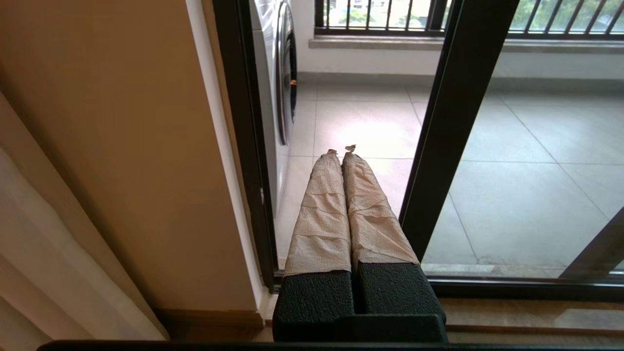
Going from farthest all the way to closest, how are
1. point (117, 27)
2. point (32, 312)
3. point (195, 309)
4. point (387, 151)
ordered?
point (387, 151) → point (195, 309) → point (32, 312) → point (117, 27)

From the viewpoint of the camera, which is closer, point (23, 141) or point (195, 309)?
point (23, 141)

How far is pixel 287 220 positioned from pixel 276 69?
0.606 m

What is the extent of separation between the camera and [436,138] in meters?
0.600

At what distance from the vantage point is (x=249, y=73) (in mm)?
535

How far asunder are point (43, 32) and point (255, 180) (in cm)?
40.3

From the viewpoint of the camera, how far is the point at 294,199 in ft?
4.607

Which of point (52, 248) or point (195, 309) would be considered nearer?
point (52, 248)

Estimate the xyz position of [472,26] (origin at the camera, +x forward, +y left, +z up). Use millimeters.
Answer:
(467, -238, 227)

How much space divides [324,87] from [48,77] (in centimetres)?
196.7

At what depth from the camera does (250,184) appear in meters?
0.689

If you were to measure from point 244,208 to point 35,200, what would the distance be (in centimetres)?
36.4

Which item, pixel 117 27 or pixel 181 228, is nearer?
pixel 117 27

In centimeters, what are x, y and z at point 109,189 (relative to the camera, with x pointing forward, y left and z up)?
(60.2, 38.3, -1.9)

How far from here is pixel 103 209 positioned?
0.644 metres

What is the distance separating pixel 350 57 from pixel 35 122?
1.997 meters

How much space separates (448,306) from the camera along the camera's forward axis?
0.975m

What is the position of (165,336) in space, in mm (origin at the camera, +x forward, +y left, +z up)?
(904, 418, -448)

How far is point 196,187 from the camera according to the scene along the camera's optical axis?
0.584 metres

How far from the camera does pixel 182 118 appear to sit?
487mm

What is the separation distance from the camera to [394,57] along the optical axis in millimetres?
2196

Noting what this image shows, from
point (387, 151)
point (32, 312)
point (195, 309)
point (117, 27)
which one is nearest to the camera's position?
point (117, 27)

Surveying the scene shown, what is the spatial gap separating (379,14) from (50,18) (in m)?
2.168
